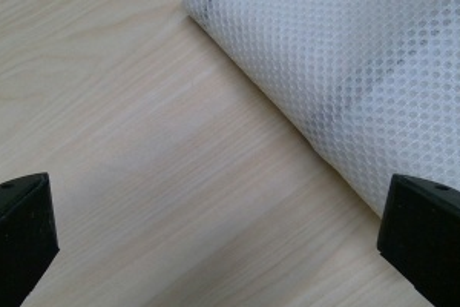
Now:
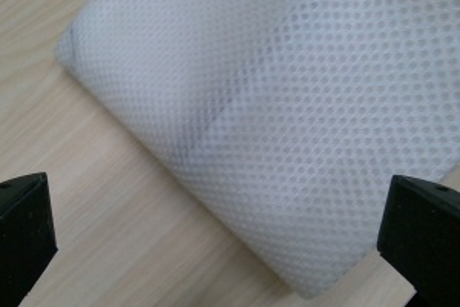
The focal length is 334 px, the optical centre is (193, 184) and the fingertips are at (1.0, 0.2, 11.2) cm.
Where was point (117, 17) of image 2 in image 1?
out of view
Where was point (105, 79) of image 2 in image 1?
[244, 29]
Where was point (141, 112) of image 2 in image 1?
[284, 68]
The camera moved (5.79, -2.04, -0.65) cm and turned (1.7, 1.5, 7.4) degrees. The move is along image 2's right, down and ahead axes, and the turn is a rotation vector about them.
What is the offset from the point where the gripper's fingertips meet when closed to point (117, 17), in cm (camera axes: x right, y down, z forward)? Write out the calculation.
In image 1: out of view, so can't triangulate
Estimated depth ≈ 19.1 cm
Right of the camera = (x − centre x) × depth / focal length = (117 − 193) × 19.1 / 334 = -4.3 cm
Down from the camera = (y − centre y) × depth / focal length = (17 − 184) × 19.1 / 334 = -9.6 cm
Offset = (right, down, depth) − fingertips = (-4.3, -9.6, 19.1) − (1.0, 0.2, 11.2) = (-5.3, -9.8, 7.9) cm
Would closing now pinch that exact spot? no
